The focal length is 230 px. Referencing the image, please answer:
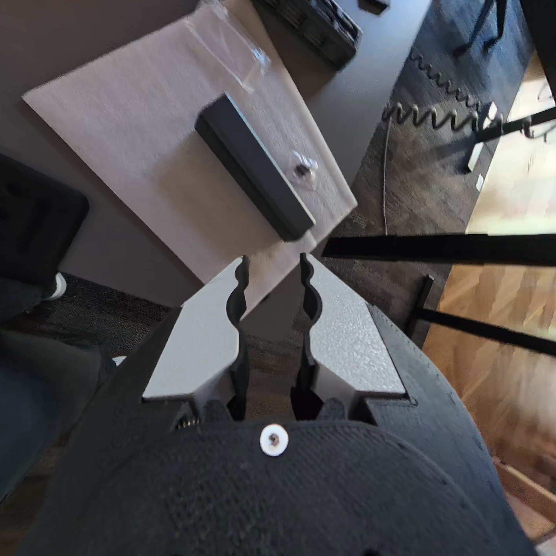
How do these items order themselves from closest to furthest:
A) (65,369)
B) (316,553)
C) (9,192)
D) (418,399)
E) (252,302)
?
(316,553), (418,399), (9,192), (252,302), (65,369)

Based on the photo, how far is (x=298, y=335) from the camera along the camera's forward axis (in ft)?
4.137

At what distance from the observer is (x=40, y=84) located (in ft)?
0.713

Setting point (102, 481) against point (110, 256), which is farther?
point (110, 256)

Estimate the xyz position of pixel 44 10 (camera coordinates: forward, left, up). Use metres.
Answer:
(0.213, 0.214, 0.244)

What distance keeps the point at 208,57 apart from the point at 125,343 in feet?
3.092

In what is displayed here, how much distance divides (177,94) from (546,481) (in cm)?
683.8

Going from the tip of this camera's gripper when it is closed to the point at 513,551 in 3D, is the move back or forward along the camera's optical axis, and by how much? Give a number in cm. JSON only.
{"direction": "back", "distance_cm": 11.4}

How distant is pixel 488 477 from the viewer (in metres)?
0.048

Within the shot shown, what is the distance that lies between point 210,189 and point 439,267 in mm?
1961

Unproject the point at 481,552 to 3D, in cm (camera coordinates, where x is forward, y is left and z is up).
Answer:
(3.7, -3.2, -4.3)

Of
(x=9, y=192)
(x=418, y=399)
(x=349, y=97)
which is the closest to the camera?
(x=418, y=399)

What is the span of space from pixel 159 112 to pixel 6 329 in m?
0.928

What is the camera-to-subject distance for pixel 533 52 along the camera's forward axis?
198.5 cm

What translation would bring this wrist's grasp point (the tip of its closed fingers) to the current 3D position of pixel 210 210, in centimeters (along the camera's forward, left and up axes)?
(14.3, 8.5, 7.3)

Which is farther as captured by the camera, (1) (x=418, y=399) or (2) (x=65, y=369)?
(2) (x=65, y=369)

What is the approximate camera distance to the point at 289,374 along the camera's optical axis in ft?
4.161

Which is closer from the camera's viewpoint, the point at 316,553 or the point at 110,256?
the point at 316,553

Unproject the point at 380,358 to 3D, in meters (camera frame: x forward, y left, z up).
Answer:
(0.073, -0.032, -0.025)

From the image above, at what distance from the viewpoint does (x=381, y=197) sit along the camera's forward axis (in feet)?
4.607

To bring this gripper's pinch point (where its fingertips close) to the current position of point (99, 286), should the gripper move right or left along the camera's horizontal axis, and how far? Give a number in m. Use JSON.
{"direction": "left", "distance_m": 0.634}

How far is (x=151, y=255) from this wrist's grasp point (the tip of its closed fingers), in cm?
19.2

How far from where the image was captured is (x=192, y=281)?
29.9 centimetres

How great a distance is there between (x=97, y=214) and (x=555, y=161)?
401.9cm

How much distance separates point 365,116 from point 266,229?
272 millimetres

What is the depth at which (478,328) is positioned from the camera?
52.31 inches

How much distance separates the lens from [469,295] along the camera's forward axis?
2019 millimetres
